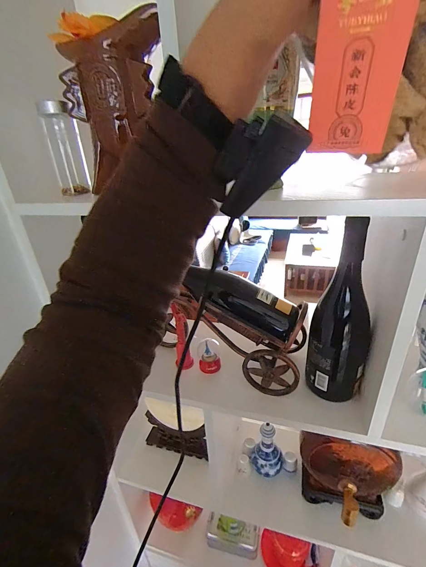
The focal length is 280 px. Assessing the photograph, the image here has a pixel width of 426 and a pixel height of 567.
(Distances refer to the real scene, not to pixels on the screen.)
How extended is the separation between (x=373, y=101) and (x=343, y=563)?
976 millimetres

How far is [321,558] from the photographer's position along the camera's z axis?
2.331 feet

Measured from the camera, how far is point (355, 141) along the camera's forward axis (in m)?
0.19

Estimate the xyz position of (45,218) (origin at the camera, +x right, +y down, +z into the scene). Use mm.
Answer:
(-251, -97, 417)

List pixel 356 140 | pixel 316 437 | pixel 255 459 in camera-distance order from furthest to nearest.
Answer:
pixel 255 459
pixel 316 437
pixel 356 140

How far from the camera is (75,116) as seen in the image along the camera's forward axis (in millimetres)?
388

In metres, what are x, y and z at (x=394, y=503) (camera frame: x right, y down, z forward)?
(0.381, 0.463, 0.586)

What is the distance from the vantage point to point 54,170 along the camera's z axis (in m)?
0.42

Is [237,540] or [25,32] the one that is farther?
[237,540]

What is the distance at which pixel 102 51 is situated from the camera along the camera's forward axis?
33.8 cm

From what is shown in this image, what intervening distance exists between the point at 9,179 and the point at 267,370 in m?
0.46

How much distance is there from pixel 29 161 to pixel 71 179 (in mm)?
58

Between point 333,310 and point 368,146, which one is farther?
point 333,310

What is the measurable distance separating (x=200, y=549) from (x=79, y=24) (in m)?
1.14

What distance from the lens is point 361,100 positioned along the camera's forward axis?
7.01 inches

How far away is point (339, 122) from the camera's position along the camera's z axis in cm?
18.8

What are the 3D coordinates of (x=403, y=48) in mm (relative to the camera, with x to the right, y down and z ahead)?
(108, -133, 158)

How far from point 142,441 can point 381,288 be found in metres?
0.67

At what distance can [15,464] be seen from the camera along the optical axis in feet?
0.51

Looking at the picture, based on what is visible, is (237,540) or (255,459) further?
(237,540)

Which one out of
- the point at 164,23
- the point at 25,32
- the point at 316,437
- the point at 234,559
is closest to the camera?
the point at 164,23

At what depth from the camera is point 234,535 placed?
78.3 centimetres

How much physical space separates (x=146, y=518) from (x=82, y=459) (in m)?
0.84
